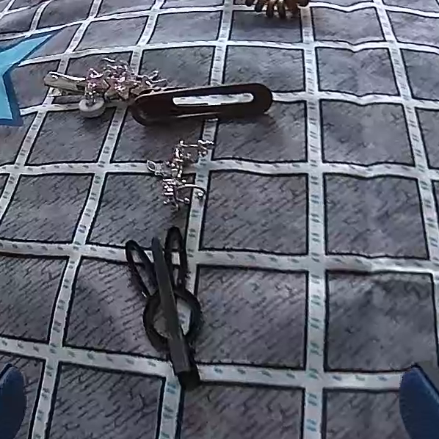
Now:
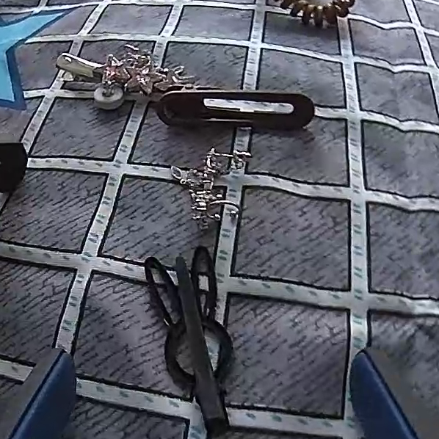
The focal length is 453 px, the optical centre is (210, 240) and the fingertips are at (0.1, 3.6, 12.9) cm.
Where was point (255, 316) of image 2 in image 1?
[221, 283]
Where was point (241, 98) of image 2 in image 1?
[208, 93]
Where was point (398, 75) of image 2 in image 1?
[358, 53]
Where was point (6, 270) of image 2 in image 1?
[11, 264]
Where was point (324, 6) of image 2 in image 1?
out of view
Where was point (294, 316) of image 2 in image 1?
[256, 280]
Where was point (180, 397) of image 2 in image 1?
[157, 358]
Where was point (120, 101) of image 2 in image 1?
[101, 109]
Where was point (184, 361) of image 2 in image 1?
[160, 327]
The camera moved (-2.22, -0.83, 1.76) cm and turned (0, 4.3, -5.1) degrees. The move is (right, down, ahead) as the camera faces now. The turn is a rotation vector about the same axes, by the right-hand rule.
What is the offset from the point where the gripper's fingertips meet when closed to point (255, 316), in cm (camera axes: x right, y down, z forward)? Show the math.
Same point in image 1: (221, 283)
Lens distortion: small
Corrected for the turn = (221, 283) rotated by (0, -4.3, 5.1) degrees = (183, 282)
Disparity in x = 183 − 255 = -72 px
Pixels from centre = 183 − 210 = -27 px
Depth = (focal length × move right − pixels from centre × move ahead) ÷ disparity = (453 × (-2.22) − (-27) × 1.76) ÷ (-72) = (-1005.66 − (-47.52)) ÷ (-72) = -958.14 ÷ (-72) = 13.3 cm
Right of the camera = (x − centre x) × depth ÷ focal length = (255 − 210) × 13.3 ÷ 453 = 1.3 cm
Down from the camera = (y − centre y) × depth ÷ focal length = (316 − 240) × 13.3 ÷ 453 = 2.2 cm
From the fingertips = (right, down, depth) − fingertips = (1.3, 2.2, 13.3) − (0.1, 3.6, 12.9) = (1.2, -1.4, 0.4) cm
Between the fingers? maybe
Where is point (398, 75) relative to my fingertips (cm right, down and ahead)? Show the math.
Same point in image 1: (358, 53)
Lens distortion: too large to triangulate
Estimated depth ≈ 18.6 cm
Right of the camera ≈ 8.7 cm
Down from the camera ≈ -7.6 cm
From the fingertips = (right, down, depth) − fingertips = (8.7, -7.6, 18.6) − (0.1, 3.6, 12.9) = (8.6, -11.2, 5.7) cm
Between the fingers? no
